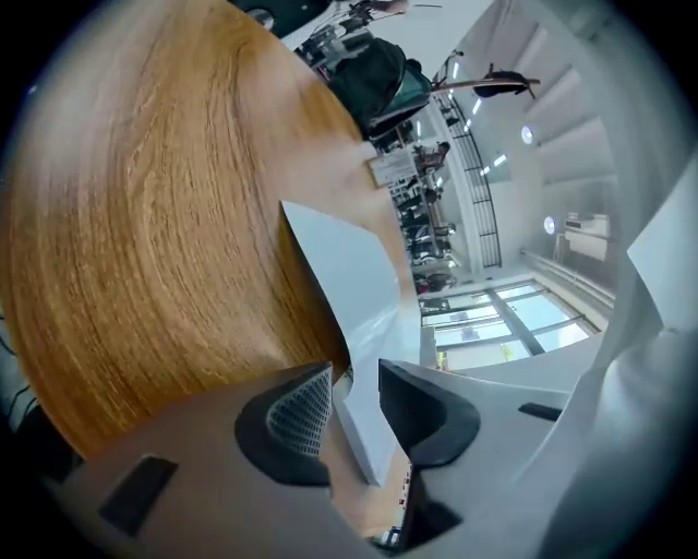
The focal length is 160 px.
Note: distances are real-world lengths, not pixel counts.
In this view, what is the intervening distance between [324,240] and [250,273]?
0.281 feet

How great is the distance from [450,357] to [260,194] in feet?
12.831

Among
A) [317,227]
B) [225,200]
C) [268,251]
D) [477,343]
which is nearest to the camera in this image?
[225,200]

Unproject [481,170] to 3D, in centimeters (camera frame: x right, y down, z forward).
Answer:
(411.3, -354.1, 397.7)

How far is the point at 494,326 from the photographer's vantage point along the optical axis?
3.178m

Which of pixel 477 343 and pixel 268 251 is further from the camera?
pixel 477 343

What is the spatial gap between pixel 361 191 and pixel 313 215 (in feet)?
0.731

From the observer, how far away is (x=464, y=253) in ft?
17.639

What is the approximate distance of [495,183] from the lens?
3.897 m

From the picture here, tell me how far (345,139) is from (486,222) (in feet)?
20.914

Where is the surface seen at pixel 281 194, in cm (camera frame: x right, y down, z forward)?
(-5.7, -6.7, 11.5)

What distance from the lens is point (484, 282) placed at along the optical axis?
4.482 meters

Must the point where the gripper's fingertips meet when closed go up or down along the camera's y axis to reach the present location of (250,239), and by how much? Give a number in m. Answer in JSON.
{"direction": "up", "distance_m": 0.077}

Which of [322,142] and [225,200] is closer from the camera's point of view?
[225,200]

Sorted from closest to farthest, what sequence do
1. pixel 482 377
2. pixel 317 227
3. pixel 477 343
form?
pixel 317 227 → pixel 482 377 → pixel 477 343

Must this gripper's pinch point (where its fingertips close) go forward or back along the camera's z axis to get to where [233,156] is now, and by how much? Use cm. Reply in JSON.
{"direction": "back", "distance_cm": 3.5}

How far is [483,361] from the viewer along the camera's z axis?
8.295ft

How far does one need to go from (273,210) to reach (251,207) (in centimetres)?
1.9

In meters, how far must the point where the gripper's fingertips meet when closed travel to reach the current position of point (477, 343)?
4.154

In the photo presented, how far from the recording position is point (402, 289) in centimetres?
55.1

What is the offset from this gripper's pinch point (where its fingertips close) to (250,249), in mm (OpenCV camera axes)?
(-68, -71, -25)

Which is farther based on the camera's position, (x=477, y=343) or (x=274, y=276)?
(x=477, y=343)

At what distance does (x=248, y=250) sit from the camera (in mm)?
84

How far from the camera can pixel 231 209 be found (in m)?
0.076

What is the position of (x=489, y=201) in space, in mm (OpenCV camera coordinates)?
(4425, -2585, 4236)

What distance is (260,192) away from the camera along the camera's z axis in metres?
0.095

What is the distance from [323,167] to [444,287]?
5.607 metres
